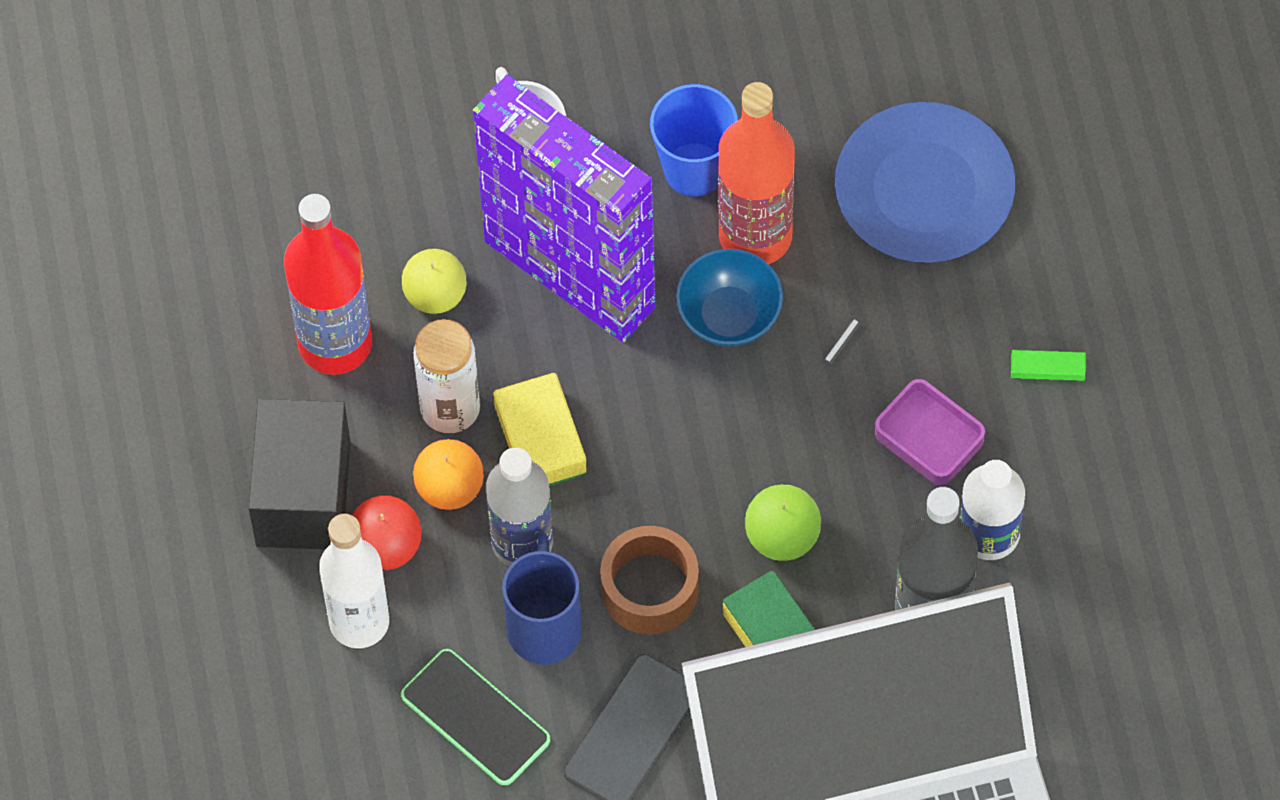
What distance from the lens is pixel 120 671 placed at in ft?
17.32

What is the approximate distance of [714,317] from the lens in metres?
5.43

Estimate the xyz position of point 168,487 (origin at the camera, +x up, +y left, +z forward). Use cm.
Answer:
(-8.9, 47.8, 536.3)

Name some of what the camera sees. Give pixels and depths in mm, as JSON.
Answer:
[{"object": "cup", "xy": [691, 136], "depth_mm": 5504}]

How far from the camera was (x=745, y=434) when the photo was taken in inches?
211.77

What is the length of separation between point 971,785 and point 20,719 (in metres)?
0.94

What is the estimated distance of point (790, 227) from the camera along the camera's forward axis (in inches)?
213.86

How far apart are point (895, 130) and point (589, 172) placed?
0.46 metres

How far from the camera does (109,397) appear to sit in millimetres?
5406

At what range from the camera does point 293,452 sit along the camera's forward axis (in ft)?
17.29

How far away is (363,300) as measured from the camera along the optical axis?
5.32 metres

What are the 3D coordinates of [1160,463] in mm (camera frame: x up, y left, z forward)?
(-64, -527, 5359)

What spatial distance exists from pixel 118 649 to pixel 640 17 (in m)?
0.89

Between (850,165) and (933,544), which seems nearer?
(933,544)

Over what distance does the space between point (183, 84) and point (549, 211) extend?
1.637ft

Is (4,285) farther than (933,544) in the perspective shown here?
Yes

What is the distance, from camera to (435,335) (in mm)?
5261

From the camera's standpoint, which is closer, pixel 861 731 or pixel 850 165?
pixel 861 731
